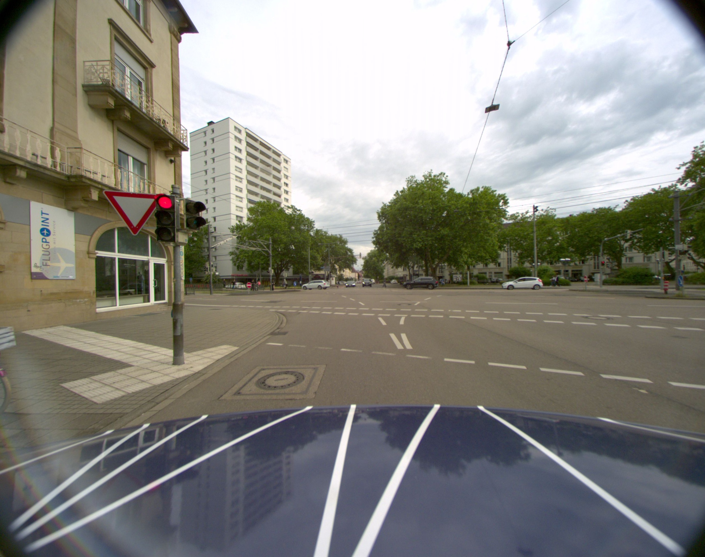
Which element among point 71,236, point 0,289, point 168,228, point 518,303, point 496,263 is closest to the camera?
point 168,228

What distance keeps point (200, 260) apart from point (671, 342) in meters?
76.3

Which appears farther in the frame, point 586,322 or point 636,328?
point 586,322

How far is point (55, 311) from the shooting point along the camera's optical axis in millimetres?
7565

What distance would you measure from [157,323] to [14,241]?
4.10m

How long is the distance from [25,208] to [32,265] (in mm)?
1573

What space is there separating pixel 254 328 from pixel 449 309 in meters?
8.91

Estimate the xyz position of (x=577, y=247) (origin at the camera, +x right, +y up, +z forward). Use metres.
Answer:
(55.19, 8.45, 61.26)

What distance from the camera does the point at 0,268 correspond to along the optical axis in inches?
251

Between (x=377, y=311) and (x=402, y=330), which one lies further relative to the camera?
(x=377, y=311)

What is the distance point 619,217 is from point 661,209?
20.1 feet

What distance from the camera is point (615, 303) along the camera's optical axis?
42.3 feet

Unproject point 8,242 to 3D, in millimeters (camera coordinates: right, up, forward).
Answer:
(-9123, 1024, 6541)

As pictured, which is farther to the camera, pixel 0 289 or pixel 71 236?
pixel 71 236

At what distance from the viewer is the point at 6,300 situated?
6.47m

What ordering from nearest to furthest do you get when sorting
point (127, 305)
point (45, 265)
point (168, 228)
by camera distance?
1. point (168, 228)
2. point (45, 265)
3. point (127, 305)

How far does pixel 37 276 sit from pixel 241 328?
5676 mm

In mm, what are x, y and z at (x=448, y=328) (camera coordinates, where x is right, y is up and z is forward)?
(3063, -1511, 7992)

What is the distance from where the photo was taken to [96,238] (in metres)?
8.79

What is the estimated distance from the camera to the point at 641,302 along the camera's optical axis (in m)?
12.9

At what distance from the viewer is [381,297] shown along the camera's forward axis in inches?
784

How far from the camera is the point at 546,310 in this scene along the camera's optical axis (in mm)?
11233

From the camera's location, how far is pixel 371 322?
9.51 metres
